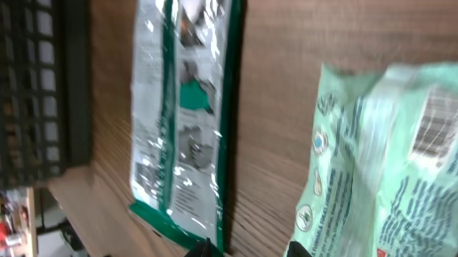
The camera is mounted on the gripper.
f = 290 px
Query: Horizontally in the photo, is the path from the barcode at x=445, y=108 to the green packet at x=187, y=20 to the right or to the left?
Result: left
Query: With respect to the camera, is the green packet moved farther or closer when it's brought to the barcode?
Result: closer
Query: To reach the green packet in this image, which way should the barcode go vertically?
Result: up
